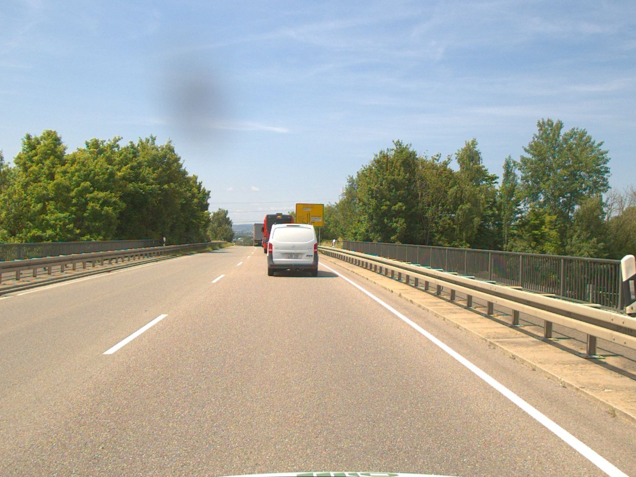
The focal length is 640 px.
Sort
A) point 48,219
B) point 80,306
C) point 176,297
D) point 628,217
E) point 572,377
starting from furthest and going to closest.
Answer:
point 628,217 > point 48,219 > point 176,297 > point 80,306 > point 572,377

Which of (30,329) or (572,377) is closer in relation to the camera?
(572,377)

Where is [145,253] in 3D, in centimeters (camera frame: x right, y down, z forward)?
(-980, 80, 3644)

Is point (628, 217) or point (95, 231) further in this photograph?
point (628, 217)

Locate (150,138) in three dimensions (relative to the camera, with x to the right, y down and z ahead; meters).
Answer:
(-15.24, -8.69, 58.37)

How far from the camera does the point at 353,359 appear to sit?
7932 mm

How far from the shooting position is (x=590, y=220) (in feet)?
236

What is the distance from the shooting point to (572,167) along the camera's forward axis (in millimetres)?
66140

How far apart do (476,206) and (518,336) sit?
4562 cm

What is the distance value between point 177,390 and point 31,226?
123ft

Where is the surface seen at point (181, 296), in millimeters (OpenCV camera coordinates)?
(-3360, 1361, 15837)

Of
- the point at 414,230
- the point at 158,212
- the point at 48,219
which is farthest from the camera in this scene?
the point at 158,212

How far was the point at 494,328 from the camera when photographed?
10111 mm

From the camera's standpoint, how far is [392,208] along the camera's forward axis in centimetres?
5056

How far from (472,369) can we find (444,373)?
418 mm

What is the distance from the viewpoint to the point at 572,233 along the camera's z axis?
66436mm

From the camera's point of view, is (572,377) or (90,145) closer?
(572,377)

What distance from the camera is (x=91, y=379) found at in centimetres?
673

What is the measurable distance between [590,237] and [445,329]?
201ft

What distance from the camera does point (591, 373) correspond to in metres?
6.81

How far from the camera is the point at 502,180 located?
2398 inches

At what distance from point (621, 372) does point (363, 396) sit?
2.98 m

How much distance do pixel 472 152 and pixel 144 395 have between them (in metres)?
50.9
